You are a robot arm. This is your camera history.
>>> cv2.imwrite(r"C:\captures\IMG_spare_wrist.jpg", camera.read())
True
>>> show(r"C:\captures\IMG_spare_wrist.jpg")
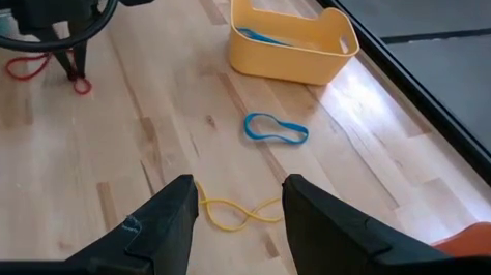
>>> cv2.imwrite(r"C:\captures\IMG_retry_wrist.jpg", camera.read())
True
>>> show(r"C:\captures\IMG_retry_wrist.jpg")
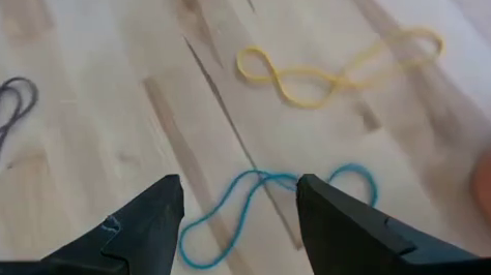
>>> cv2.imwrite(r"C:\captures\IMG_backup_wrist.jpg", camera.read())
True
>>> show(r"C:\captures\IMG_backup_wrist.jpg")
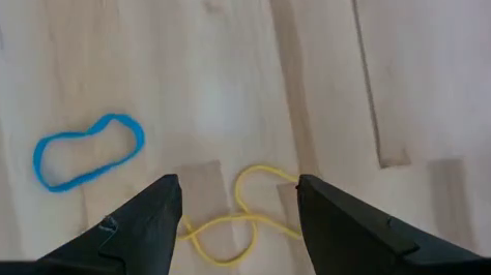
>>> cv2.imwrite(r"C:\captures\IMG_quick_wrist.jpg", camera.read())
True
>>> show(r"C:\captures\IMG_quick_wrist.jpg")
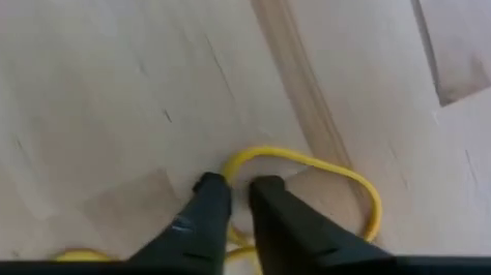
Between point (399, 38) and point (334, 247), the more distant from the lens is point (399, 38).
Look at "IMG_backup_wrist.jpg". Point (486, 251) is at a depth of 19.5 centimeters.
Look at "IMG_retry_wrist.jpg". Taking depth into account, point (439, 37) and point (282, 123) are 12.2 centimeters apart.
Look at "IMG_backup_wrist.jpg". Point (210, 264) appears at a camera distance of 19.9 centimeters.
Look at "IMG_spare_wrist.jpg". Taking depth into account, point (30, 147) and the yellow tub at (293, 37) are 35.7 centimeters apart.
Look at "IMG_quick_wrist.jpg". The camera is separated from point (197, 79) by 9.2 centimeters.
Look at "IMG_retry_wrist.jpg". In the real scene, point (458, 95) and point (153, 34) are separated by 21.5 centimeters, point to point.
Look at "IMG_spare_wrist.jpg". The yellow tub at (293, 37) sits 47.9 centimeters from the camera.
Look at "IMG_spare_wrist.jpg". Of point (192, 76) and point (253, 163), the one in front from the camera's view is point (253, 163).
